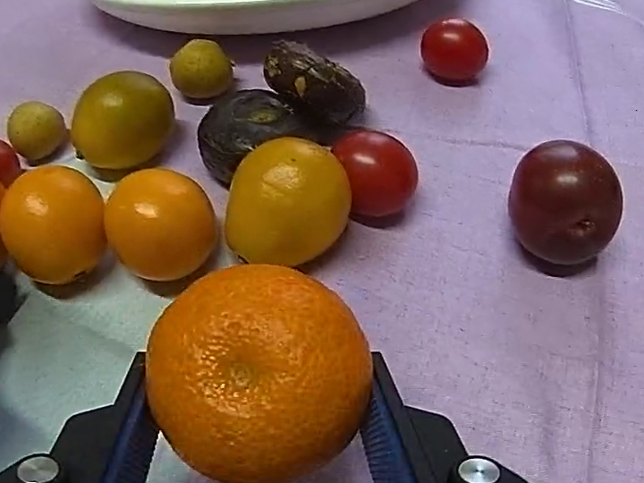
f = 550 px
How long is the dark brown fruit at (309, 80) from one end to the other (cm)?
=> 4.0 centimetres
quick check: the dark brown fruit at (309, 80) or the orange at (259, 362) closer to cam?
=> the orange
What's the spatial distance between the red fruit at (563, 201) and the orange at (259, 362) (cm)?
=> 10.6 centimetres
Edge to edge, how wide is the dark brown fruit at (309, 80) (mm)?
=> 21 millimetres
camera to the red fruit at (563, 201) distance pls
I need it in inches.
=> 5.7 inches
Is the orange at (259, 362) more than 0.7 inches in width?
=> yes
